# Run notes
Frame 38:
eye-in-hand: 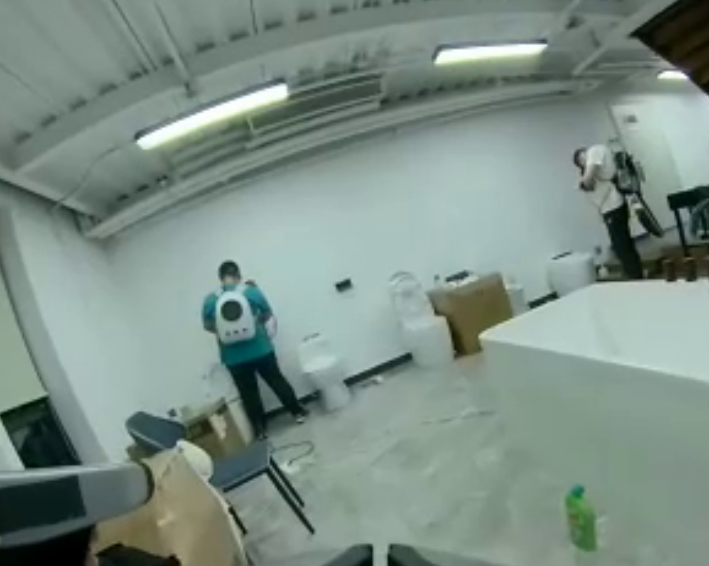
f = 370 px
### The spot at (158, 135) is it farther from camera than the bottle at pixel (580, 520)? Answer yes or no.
yes

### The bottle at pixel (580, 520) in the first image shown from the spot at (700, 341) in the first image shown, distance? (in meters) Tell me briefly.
Estimated: 0.84 m.

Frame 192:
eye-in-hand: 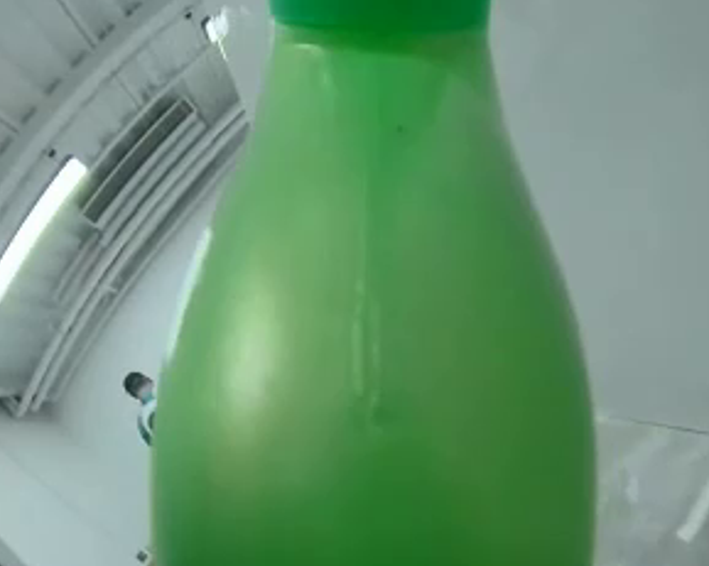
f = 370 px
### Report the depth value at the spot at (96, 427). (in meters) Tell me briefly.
Looks like 3.16 m.

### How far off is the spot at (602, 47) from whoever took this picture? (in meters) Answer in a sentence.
Its depth is about 0.15 m.

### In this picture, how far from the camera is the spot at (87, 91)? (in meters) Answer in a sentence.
I'd say 2.16 m.

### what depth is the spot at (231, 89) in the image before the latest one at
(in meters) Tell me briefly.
Maybe 3.12 m.

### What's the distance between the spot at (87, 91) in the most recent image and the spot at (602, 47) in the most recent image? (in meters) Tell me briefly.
~3.02 m

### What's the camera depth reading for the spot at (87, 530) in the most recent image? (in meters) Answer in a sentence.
The depth is 2.21 m.

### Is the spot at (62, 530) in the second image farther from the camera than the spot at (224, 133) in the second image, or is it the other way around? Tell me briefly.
The spot at (224, 133) in the second image, by depth.

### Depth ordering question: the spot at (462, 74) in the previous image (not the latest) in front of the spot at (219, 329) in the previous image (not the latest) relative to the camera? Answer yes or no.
no

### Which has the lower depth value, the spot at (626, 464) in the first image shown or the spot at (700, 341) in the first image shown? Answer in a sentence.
The spot at (626, 464) in the first image shown is nearer.

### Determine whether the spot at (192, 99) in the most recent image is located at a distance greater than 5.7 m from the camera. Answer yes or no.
no

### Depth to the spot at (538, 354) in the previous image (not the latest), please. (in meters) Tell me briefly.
Roughly 1.11 m from the viewpoint.

